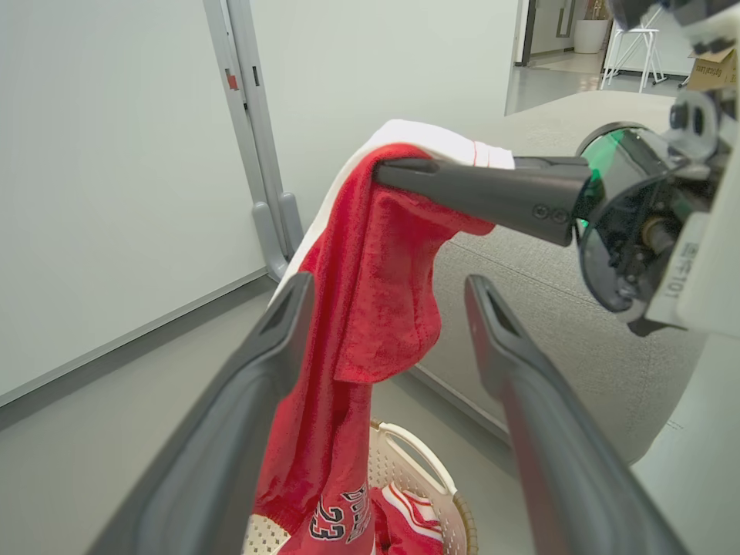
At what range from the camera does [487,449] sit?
597mm

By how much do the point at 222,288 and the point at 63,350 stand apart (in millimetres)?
303

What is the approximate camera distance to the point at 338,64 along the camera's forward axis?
827mm

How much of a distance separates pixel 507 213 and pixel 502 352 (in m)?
0.070

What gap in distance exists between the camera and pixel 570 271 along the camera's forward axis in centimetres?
39.9

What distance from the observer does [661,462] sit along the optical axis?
56.0 cm

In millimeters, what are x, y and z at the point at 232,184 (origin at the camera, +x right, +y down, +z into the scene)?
(-281, -192, 773)

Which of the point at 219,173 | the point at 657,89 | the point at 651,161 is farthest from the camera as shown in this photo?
the point at 657,89

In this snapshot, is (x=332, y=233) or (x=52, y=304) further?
(x=52, y=304)

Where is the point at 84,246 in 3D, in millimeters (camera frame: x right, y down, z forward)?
(-483, -53, 635)

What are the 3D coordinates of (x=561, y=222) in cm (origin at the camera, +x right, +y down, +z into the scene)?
(6.6, -1.9, 12.7)

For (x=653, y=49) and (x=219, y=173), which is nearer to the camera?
(x=219, y=173)

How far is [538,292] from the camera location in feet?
1.334

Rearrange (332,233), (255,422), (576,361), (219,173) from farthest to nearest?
1. (219,173)
2. (576,361)
3. (332,233)
4. (255,422)

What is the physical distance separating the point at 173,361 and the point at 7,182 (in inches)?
16.47

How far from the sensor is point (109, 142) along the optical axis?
0.601m

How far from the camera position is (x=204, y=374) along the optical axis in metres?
0.752

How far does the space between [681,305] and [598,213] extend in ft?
0.124

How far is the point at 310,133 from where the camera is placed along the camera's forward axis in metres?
0.851

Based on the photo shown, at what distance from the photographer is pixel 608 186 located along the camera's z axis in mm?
122

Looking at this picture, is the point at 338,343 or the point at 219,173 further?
the point at 219,173

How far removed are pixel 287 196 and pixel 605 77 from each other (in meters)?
4.052

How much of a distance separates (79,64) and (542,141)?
2.467 feet
